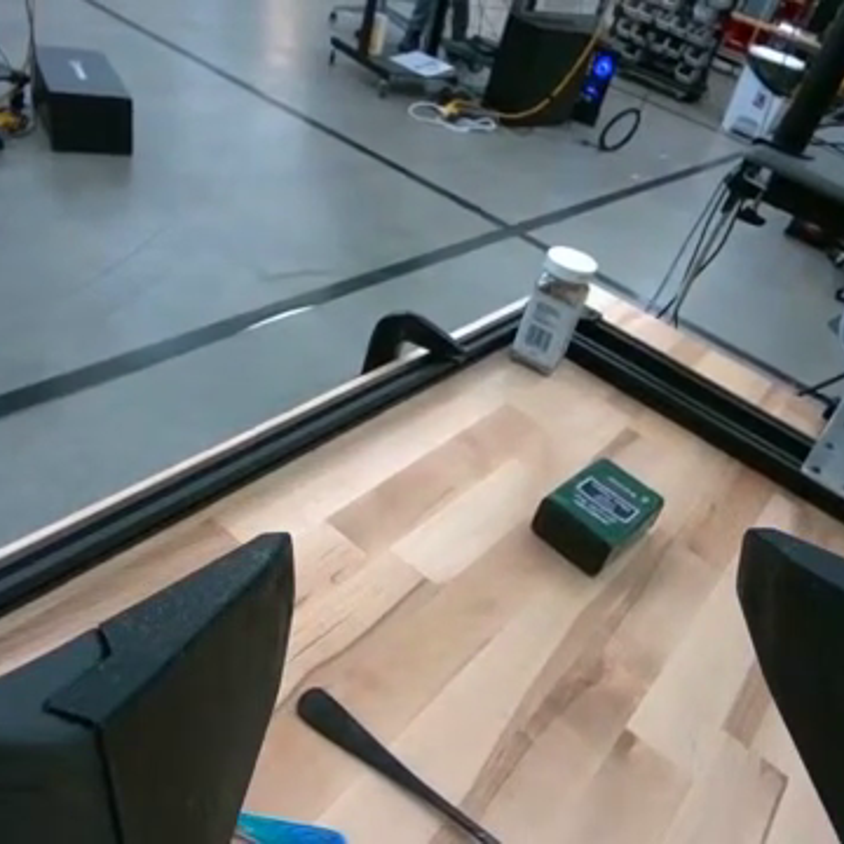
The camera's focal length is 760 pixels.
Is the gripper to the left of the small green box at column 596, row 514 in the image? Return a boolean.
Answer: True
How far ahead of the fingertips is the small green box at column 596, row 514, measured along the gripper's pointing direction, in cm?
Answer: For the fingertips to be even with the small green box at column 596, row 514, the arm must advance 36.7 cm.
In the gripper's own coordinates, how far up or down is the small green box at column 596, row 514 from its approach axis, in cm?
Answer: The up/down move of the end effector in its own frame that lines it up with the small green box at column 596, row 514 is 17.4 cm down.
